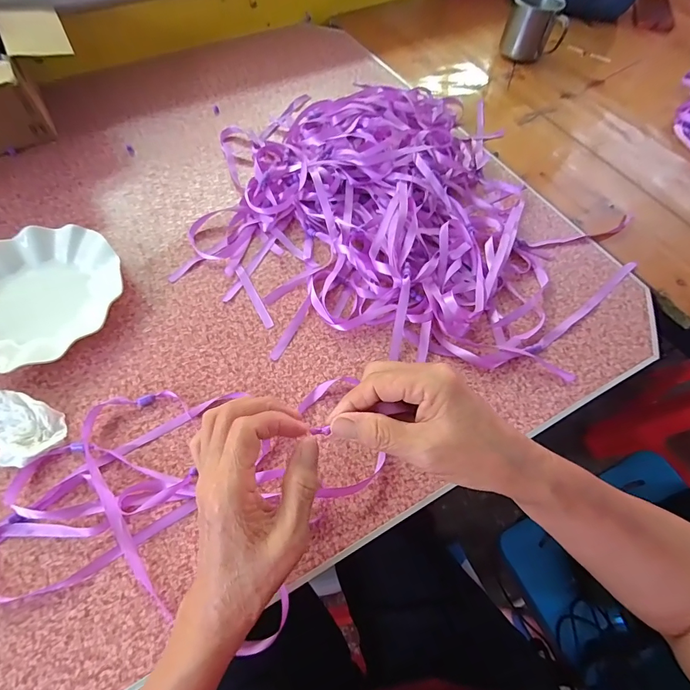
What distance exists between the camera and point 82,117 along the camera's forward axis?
57.3cm

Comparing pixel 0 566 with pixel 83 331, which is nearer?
pixel 0 566

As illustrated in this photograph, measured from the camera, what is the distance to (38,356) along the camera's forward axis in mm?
365

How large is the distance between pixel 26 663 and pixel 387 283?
1.499 feet

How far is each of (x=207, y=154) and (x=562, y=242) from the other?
49.9 centimetres

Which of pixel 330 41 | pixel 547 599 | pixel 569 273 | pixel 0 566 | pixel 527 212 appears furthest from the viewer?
pixel 330 41

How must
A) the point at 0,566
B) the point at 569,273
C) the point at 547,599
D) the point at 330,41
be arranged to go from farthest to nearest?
the point at 330,41 → the point at 547,599 → the point at 569,273 → the point at 0,566

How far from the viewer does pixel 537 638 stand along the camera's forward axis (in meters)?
0.621

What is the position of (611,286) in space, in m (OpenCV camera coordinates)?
(0.312, -0.068, 0.462)

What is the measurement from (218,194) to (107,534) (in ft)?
1.367

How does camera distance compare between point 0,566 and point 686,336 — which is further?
point 686,336

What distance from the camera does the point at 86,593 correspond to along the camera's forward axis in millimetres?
290

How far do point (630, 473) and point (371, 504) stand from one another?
61.4 centimetres

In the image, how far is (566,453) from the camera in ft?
3.448

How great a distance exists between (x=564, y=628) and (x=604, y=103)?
32.51 inches

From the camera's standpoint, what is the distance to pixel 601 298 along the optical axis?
1.478ft

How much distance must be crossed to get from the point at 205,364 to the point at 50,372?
0.156 m

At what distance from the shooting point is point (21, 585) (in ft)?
0.952

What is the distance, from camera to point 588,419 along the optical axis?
3.688 ft

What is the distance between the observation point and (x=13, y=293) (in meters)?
0.413

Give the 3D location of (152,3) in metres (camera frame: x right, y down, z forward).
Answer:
(-0.313, -0.554, 0.625)

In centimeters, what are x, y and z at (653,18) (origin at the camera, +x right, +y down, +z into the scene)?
(62.6, -66.3, 81.6)

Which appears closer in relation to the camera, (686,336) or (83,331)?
(83,331)
